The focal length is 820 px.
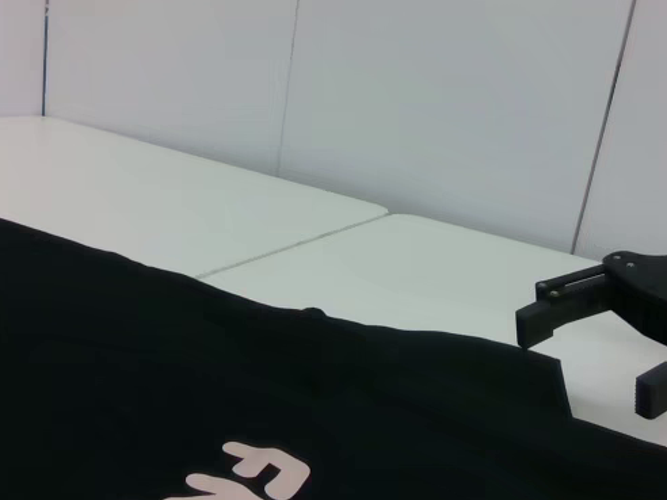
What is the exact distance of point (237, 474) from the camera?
1.241 feet

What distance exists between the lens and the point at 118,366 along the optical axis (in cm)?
46.0

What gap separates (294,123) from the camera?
100.1 centimetres

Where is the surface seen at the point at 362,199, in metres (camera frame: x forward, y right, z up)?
(0.981, 0.035, 0.060)

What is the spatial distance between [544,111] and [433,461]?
1.797 feet

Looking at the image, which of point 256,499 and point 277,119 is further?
point 277,119

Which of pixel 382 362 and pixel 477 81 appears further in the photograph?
pixel 477 81

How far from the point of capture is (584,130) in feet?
2.821

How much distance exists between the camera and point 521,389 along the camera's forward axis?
19.83 inches

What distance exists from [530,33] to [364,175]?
0.792ft

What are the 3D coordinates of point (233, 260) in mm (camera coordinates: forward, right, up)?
(685, -83, -9)

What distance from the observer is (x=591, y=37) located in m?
0.839

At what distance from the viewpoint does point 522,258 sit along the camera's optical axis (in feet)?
2.741

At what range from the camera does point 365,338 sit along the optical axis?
0.529 metres

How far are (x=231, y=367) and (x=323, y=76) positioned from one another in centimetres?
56.5

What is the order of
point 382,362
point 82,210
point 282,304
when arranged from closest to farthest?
1. point 382,362
2. point 282,304
3. point 82,210

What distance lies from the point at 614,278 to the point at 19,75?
0.889m

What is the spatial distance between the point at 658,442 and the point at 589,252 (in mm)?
422

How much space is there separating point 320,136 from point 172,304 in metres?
0.478

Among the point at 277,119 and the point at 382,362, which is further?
the point at 277,119

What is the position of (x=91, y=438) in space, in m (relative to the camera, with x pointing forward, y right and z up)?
(0.389, -0.115, -0.090)

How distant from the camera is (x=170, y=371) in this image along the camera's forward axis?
46.5 cm

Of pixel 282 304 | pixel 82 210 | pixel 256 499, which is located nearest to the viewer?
pixel 256 499
